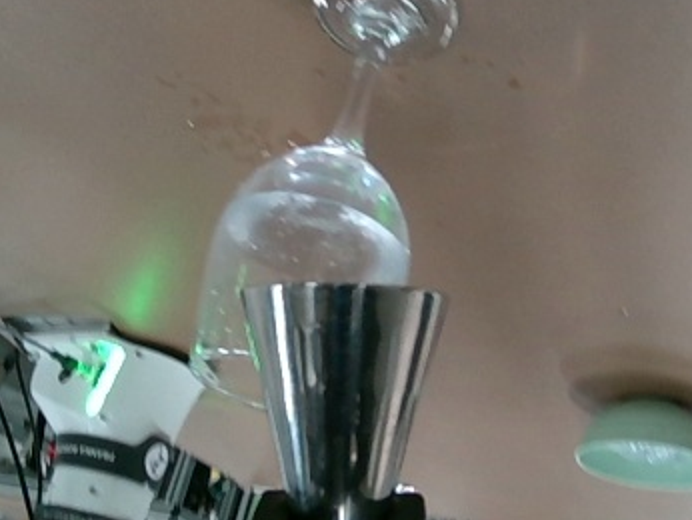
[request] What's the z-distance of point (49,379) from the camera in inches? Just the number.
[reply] 36
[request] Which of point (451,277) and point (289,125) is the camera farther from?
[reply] point (451,277)
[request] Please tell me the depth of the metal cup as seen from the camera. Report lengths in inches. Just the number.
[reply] 5
